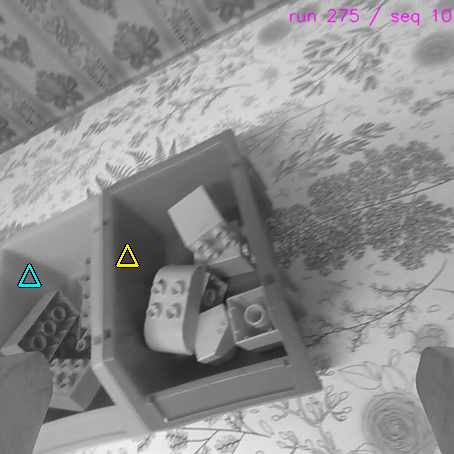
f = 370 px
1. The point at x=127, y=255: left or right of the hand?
left
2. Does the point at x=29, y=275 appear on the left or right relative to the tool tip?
left
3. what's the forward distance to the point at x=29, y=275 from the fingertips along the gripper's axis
22.4 centimetres
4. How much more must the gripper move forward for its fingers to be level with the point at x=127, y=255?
18.0 centimetres
